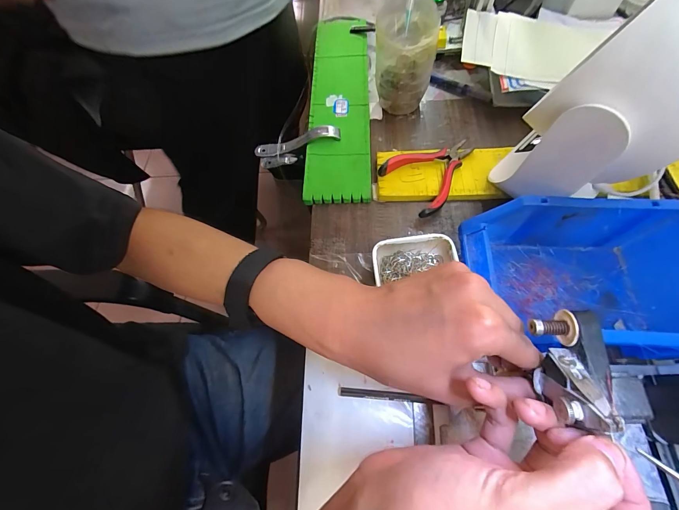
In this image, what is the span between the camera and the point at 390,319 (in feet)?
0.60

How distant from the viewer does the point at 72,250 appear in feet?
0.84

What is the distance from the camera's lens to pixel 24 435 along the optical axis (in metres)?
0.22

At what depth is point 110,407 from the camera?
0.28m

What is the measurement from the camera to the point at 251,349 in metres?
0.44

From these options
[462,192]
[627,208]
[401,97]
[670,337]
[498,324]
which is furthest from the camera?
[401,97]

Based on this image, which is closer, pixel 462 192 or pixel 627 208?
pixel 627 208

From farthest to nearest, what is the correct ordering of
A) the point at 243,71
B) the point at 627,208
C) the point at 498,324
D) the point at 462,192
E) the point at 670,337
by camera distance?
1. the point at 243,71
2. the point at 462,192
3. the point at 627,208
4. the point at 670,337
5. the point at 498,324

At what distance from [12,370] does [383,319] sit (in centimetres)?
25.7

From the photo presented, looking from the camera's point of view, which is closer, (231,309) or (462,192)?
(231,309)

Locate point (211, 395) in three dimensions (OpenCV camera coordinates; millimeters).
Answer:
(-167, 182, 404)

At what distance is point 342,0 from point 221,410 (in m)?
0.73

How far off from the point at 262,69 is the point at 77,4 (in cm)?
26.9

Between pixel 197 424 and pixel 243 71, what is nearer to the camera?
pixel 197 424

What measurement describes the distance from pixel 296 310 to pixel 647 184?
0.37 m

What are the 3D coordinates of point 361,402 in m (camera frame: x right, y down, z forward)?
(0.020, 0.133, 0.278)

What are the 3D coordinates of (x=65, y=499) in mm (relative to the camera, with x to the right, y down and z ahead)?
(-213, 190, 245)

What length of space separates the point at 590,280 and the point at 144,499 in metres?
0.48

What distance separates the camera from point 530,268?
315 mm

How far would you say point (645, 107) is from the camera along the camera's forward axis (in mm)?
197

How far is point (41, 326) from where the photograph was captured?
0.754ft

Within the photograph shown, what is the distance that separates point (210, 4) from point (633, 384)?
595 millimetres

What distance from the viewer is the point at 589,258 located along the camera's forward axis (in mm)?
313
